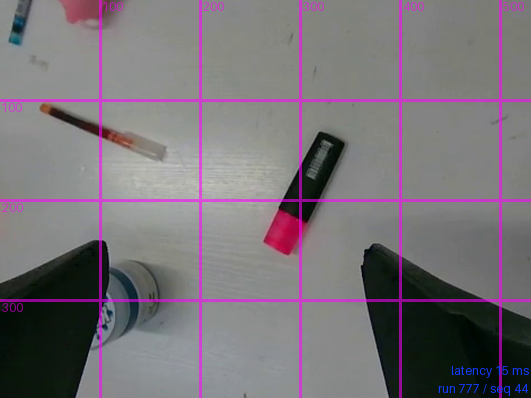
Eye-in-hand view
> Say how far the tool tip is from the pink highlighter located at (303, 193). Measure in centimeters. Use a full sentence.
The pink highlighter located at (303, 193) lies roughly 22.2cm from the fingertips.
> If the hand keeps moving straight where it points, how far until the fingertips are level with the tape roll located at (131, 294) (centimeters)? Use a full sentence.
The tape roll located at (131, 294) lies ahead of the gripper tips, along the gripper axis, by 9.5cm.
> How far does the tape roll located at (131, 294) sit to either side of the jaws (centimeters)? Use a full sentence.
The left/right gap between the gripper fingers and the tape roll located at (131, 294) measures 9.6cm to the left.
